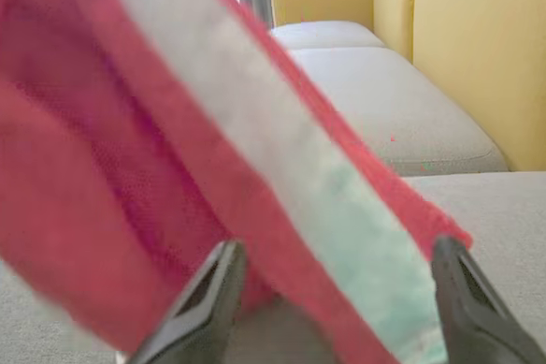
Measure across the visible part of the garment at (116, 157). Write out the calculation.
Physical size ≈ 13.5 cm
Endpoints: (5, 260), (260, 24)
Apparent size = sqrt((260 - 5)^2 + (260 - 24)^2) = 347 px
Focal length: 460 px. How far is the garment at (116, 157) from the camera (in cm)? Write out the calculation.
Depth = focal length * physical size / apparent size = 460 * 13.5 / 347 = 17.9 cm
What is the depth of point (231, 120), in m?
0.18
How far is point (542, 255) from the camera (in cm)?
33.6
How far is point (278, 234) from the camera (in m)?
0.20
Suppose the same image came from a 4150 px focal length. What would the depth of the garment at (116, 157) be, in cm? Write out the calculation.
Depth = focal length * physical size / apparent size = 4150 * 13.5 / 347 = 161.5 cm
